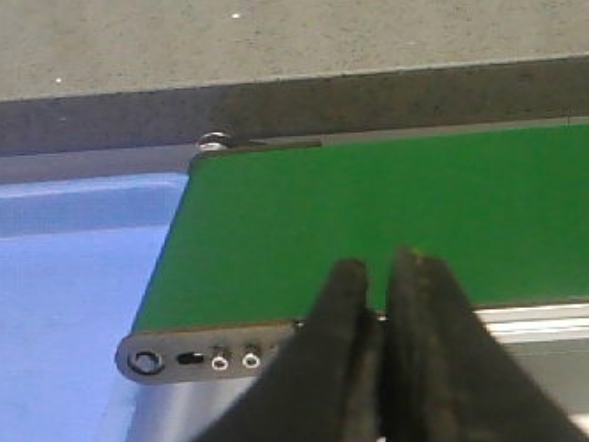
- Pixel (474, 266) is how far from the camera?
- approx. 15.9 in
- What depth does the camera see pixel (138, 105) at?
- approx. 22.2 in
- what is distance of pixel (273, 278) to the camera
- approx. 16.6 in
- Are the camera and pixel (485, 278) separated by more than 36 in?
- nope
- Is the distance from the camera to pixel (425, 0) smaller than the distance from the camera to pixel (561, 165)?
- nope
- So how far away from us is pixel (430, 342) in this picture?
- approx. 3.7 in
